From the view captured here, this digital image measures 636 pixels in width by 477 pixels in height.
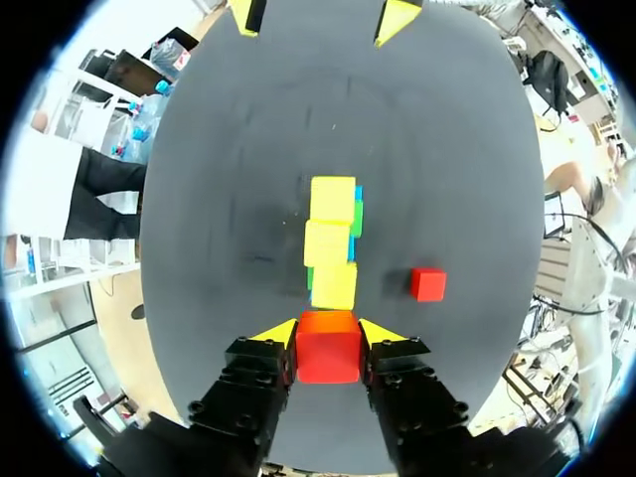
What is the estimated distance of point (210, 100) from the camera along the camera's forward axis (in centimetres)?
23.8

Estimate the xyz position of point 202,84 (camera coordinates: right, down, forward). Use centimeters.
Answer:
(-22.0, -27.7, 23.8)

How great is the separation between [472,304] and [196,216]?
39.4cm

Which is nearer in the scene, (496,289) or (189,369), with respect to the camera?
(496,289)

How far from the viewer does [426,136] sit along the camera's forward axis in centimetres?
21.3

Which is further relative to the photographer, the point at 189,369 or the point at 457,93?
the point at 189,369

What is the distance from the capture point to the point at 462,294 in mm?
221

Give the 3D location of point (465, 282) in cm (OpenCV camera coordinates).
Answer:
(17.4, 5.0, 22.0)

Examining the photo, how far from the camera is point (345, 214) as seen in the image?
143 mm

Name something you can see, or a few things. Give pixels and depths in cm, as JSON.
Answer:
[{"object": "red cube", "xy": [328, 351], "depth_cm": 9.1}]

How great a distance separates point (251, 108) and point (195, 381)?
0.477m

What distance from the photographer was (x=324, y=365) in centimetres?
9.1

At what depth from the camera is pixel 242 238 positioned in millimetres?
244

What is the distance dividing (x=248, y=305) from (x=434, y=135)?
1.054 feet

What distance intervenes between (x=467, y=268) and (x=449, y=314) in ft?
0.205

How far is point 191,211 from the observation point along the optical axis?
250mm

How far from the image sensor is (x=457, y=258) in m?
0.219
